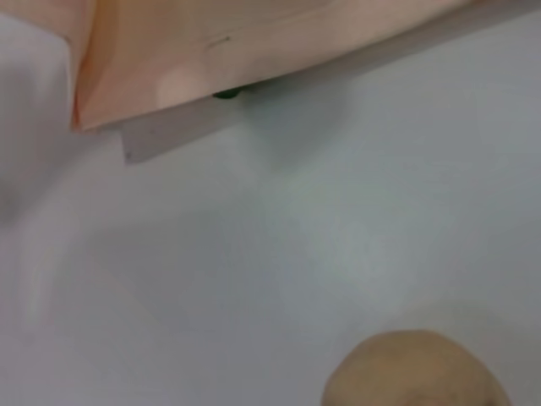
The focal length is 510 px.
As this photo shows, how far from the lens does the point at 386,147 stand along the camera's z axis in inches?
9.12

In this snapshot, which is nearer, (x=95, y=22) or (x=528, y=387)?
(x=528, y=387)

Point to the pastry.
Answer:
(418, 371)

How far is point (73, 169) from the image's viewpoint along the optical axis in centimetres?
29.3

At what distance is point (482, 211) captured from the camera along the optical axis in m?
0.21

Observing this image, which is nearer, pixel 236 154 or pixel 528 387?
pixel 528 387

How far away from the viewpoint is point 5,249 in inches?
11.61

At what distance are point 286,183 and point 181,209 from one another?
57mm

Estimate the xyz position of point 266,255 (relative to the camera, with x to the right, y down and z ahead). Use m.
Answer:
(-0.004, 0.024, 0.238)

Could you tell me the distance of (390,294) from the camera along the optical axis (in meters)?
0.21

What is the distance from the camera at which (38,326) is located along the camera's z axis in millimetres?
272

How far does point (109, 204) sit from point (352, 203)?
133 mm

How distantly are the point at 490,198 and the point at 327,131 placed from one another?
78 millimetres

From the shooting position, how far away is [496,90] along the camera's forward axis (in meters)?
0.22

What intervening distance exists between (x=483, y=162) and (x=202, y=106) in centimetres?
14.3

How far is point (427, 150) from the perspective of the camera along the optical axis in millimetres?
225

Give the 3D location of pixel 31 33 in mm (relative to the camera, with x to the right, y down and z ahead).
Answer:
(-159, -111, 336)

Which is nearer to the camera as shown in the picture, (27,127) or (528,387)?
(528,387)
